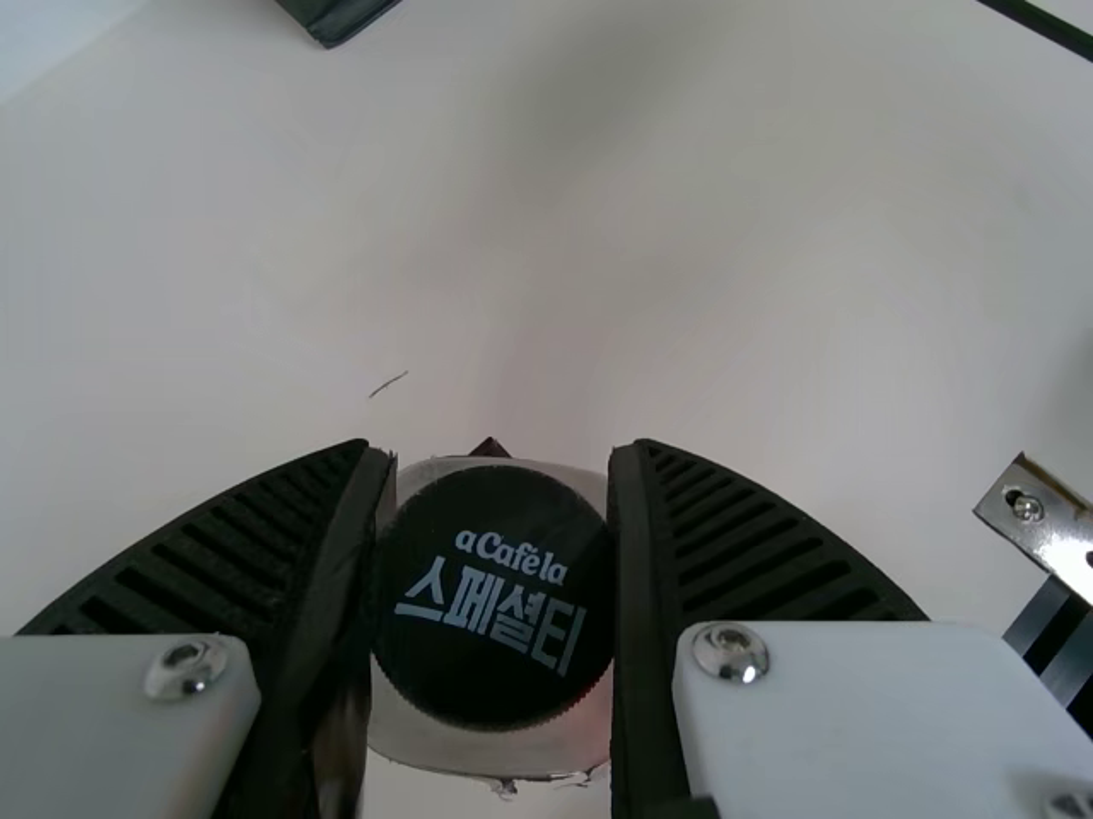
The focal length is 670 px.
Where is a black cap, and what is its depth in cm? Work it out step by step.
Pixel: (496, 640)
Edge pixels: (493, 729), (498, 466)
Apparent span = sqrt((498 - 493)^2 + (729 - 466)^2) = 263 px
Physical span: about 4.0 cm
Distance = focal length * physical span / apparent span = 670 * 4.0 / 263 = 10.2 cm
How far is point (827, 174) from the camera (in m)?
0.36
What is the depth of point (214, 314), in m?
0.35
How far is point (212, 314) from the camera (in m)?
0.35
